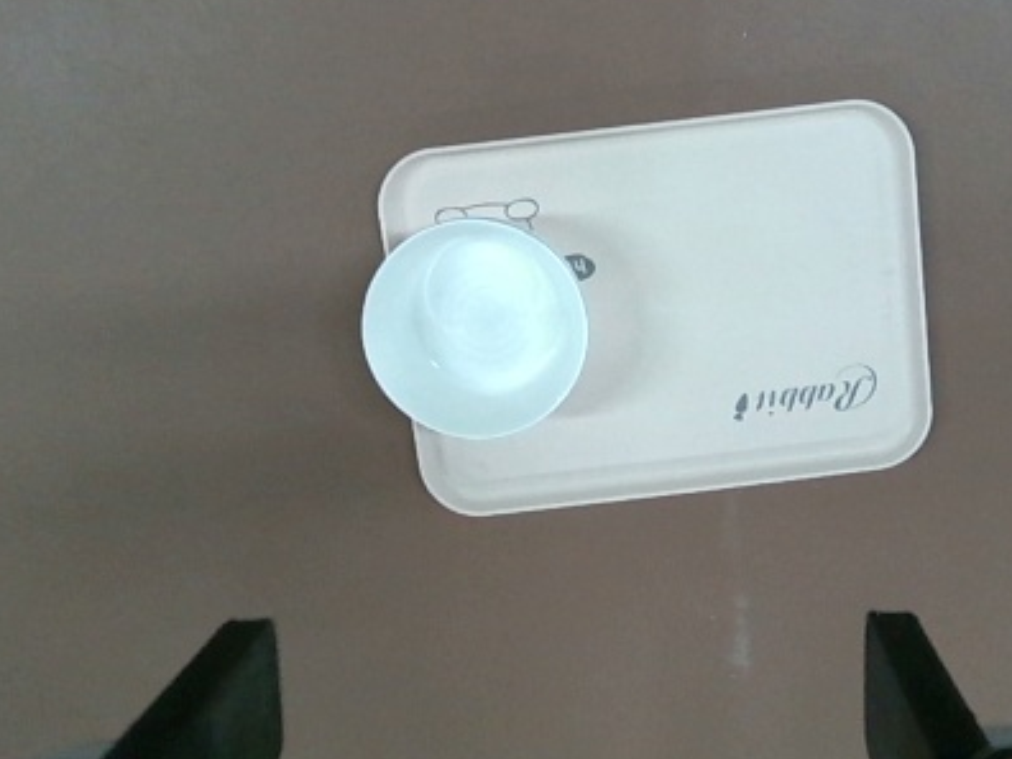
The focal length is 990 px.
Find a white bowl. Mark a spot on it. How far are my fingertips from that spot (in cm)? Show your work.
Where the fingertips would meet: at (577, 633), depth ≈ 16.4 cm
White bowl: at (474, 310), depth ≈ 56.5 cm
Forward = object depth - fingertip depth = 56.5 - 16.4 = 40.1 cm
Right of the fingertips ≈ -8.4 cm
Down from the fingertips ≈ -3.3 cm
Distance = sqrt(forward^2 + right^2 + down^2) = sqrt(40.1^2 + (-8.4)^2 + (-3.3)^2) = 41.1 cm
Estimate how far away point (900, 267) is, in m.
0.581
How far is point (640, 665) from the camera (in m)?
0.620
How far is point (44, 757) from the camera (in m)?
0.623
